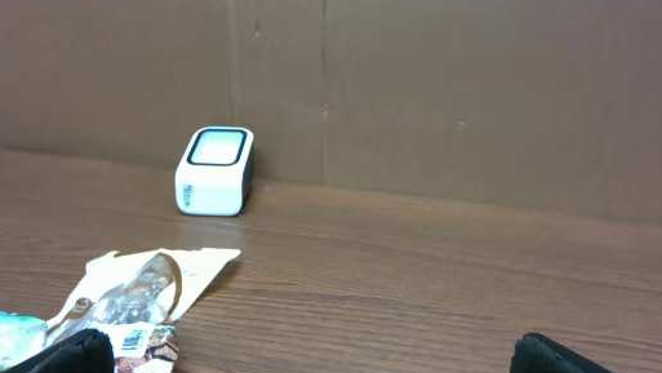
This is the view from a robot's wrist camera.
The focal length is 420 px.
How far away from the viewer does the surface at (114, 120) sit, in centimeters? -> Looks like 71.8 cm.
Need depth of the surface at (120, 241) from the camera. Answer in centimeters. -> Depth: 48.9 cm.
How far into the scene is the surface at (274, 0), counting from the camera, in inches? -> 22.8 in or so.
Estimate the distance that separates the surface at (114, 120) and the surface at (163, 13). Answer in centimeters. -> I'd say 21.5 cm.
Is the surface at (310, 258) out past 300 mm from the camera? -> Yep.
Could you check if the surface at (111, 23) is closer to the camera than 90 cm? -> Yep.
